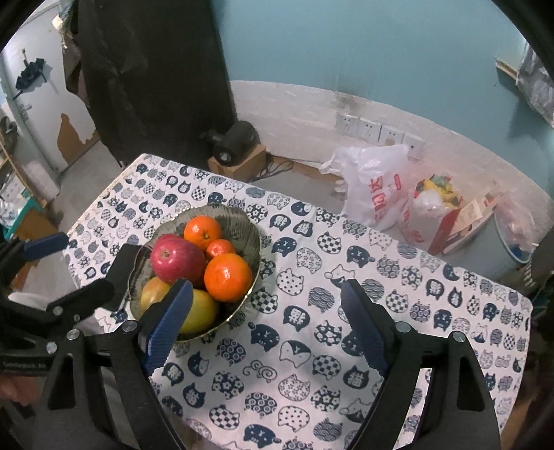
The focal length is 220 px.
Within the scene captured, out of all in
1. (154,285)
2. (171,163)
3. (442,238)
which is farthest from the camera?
(442,238)

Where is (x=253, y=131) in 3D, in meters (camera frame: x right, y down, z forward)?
(-0.108, -0.438, 0.954)

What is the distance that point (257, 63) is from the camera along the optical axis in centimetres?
69.4

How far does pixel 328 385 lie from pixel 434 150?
2.502 ft

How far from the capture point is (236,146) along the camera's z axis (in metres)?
0.88

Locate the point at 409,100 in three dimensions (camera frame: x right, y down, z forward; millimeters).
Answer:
(432, -397, 522)

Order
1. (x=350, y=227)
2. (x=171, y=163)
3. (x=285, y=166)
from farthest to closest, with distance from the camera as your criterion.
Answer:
(x=285, y=166) > (x=171, y=163) > (x=350, y=227)

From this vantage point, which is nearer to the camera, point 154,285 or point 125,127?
point 154,285

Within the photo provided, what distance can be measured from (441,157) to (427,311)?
0.59 meters

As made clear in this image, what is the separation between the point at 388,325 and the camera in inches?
2.97

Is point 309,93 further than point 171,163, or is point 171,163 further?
point 309,93

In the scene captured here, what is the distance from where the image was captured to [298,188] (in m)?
0.96

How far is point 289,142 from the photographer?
3.082 ft

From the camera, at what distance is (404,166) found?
0.65 meters

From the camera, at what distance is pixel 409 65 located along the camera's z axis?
0.43 meters

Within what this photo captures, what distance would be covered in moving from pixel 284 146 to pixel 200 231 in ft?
2.48

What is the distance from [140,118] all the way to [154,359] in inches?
30.01

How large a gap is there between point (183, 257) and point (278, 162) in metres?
0.88

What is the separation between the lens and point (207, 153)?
3.002 feet

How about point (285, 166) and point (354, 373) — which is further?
point (285, 166)

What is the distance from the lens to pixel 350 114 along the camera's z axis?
0.69 meters

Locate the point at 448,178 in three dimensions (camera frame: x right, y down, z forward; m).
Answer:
(0.594, -0.158, 0.571)

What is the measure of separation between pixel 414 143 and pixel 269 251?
25.76 inches
